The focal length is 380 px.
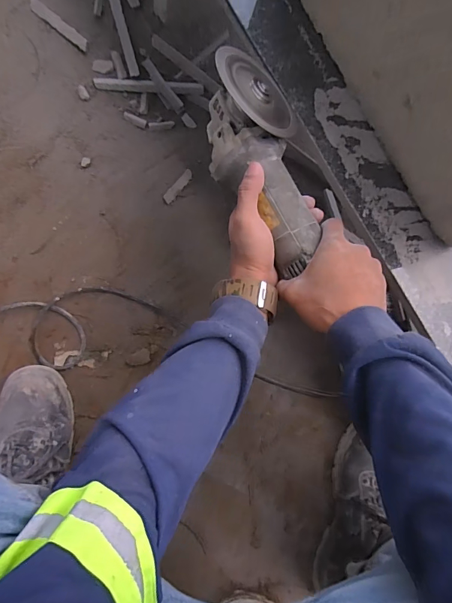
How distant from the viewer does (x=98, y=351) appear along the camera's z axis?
60.8cm

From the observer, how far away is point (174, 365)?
0.325 m

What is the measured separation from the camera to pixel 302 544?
614mm

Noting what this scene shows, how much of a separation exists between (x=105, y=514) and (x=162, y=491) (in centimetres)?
5.7

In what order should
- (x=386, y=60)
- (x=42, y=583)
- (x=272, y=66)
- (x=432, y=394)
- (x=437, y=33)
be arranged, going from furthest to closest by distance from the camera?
(x=272, y=66) → (x=386, y=60) → (x=437, y=33) → (x=432, y=394) → (x=42, y=583)

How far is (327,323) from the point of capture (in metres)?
0.326

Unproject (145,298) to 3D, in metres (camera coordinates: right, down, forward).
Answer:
(-0.133, -0.004, 0.622)

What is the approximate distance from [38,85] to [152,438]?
624 mm

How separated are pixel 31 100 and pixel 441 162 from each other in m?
0.617

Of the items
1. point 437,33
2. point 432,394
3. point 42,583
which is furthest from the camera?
point 437,33

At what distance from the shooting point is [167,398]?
1.001ft

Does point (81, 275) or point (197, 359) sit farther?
point (81, 275)

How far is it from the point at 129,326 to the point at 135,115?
0.359m

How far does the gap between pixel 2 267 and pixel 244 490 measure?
522mm

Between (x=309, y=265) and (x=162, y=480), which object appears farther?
(x=309, y=265)

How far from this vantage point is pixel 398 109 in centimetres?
37.8

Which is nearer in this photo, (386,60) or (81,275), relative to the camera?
(386,60)

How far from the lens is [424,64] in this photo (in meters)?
0.330

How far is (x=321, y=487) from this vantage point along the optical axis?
0.621 m

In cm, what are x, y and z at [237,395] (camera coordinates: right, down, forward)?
(1.1, 8.6, 34.6)

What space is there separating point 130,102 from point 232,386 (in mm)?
543

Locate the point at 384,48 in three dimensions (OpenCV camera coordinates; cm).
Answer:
(15.0, -23.9, 35.7)

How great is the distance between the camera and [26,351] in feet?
1.923
